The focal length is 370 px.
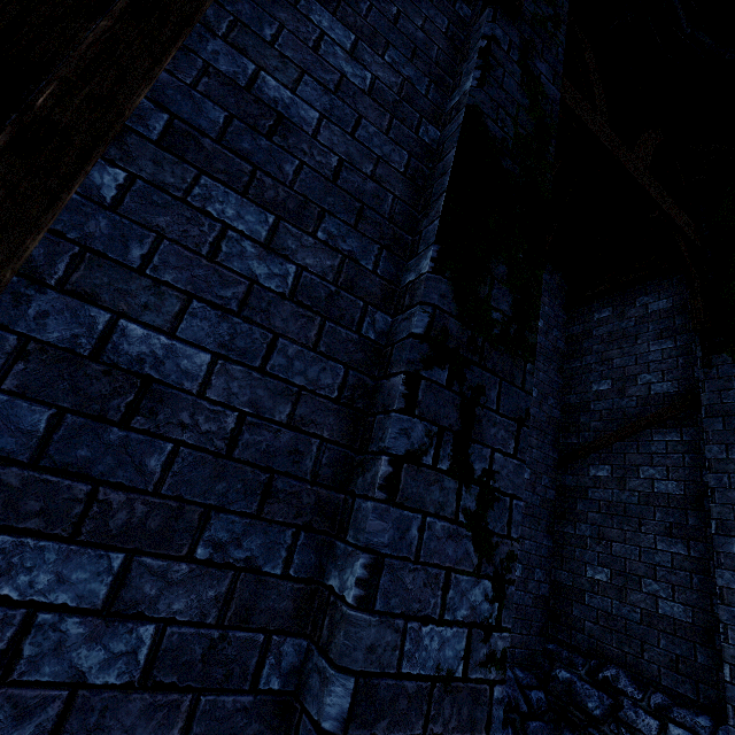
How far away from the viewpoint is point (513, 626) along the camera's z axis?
5.44m

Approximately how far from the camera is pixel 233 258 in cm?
163

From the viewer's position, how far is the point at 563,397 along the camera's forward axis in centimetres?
726

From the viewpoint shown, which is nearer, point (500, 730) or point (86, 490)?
point (86, 490)

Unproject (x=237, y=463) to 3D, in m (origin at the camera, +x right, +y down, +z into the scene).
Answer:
(-0.52, 0.38, 1.47)

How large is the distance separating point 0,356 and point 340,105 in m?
2.04

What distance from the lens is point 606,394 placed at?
6551 millimetres

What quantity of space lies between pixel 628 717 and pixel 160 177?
700cm

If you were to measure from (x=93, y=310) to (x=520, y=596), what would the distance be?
259 inches

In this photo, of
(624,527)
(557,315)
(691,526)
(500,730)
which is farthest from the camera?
(557,315)

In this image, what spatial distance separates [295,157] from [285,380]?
117 cm

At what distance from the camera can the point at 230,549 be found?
139 centimetres

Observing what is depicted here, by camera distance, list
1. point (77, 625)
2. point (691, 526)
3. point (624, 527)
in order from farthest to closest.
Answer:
point (624, 527) > point (691, 526) > point (77, 625)

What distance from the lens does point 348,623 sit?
4.28 ft

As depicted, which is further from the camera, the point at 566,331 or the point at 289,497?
the point at 566,331

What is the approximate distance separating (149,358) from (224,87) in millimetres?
1380

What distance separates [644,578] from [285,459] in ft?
19.8

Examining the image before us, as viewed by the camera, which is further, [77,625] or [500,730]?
[500,730]

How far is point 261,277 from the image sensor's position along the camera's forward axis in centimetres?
167

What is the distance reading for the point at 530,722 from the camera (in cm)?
468

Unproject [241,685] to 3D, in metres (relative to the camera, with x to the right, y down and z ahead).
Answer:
(-0.45, 1.15, 1.33)

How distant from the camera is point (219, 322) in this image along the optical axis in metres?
1.54

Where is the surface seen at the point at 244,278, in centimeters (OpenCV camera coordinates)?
(-55, -40, 163)
